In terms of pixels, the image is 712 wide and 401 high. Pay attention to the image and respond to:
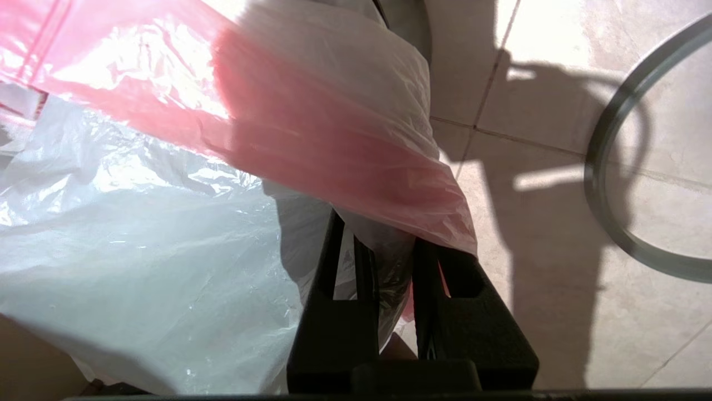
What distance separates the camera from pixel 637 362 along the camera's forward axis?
42.3 centimetres

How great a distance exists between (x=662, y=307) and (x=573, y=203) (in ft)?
0.534

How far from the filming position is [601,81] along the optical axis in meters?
0.288

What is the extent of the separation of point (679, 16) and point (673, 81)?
0.155ft

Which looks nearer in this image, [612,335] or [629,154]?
[629,154]

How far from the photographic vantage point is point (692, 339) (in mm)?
386

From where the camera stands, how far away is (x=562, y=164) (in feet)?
1.086

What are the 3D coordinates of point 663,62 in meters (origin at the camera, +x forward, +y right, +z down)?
(0.269, 0.238, -0.109)

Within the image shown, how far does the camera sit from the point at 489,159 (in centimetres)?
35.0

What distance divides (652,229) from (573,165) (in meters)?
0.102

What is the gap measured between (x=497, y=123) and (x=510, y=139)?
0.020m

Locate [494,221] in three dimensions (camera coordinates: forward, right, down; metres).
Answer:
(0.383, 0.151, 0.020)

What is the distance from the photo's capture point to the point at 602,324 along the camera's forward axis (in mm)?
410

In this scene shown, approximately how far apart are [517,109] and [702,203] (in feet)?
0.604

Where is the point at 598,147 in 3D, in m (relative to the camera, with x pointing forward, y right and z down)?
(0.313, 0.218, -0.050)

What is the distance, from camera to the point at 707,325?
0.372 meters

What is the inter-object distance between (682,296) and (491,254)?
7.56 inches

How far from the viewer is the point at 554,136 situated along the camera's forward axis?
0.320 m

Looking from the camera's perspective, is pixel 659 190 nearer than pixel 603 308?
Yes

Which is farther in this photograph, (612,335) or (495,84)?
(612,335)

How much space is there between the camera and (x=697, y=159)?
0.969ft
